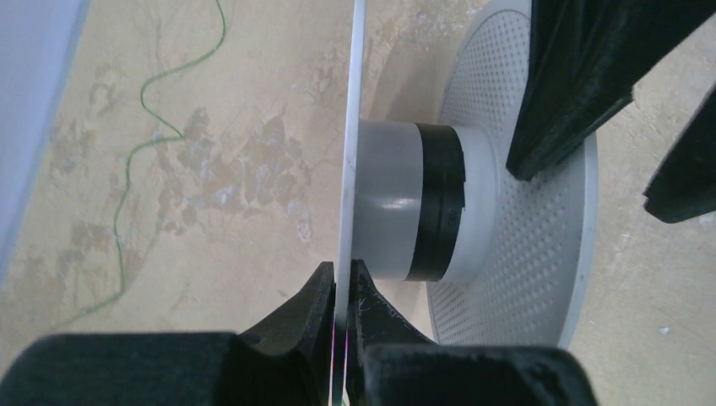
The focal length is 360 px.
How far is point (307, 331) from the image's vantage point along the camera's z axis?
0.078 metres

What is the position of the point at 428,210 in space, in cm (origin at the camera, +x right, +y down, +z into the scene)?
(2.7, 0.2, 15.1)

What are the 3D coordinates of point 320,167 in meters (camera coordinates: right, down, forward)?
(-0.038, -0.034, 0.317)

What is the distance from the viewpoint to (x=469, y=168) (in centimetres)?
15.3

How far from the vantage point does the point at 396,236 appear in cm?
15.2

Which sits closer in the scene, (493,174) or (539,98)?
(539,98)

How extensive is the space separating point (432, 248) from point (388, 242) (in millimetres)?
19

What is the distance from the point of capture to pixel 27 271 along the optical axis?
1.345ft

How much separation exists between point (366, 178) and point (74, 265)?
0.406 metres

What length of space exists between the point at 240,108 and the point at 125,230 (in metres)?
0.179

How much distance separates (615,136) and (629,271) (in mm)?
96

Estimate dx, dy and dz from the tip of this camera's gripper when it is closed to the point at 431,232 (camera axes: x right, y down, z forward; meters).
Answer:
(0.036, -0.014, 0.004)

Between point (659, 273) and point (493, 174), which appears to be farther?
point (659, 273)

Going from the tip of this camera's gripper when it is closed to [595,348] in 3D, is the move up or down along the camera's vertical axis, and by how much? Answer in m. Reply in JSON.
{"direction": "down", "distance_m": 0.077}

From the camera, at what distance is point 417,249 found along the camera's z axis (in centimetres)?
15.5

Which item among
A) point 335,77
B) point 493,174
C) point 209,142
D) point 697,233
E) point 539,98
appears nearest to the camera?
point 539,98

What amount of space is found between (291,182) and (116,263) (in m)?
0.217

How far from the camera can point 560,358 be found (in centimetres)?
3.3

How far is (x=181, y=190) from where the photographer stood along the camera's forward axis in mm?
356

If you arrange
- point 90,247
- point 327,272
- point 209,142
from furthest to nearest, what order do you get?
point 90,247, point 209,142, point 327,272

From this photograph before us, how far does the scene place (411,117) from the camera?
29.7 centimetres

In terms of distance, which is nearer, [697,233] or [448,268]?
[448,268]

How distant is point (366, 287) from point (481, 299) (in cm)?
6.4

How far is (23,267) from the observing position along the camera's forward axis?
0.412m

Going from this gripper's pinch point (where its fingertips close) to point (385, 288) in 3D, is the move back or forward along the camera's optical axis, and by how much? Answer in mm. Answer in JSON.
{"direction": "forward", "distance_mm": 153}

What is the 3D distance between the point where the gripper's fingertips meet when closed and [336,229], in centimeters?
16.5

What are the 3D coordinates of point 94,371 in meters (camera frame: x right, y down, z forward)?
(-0.023, 0.014, 0.031)
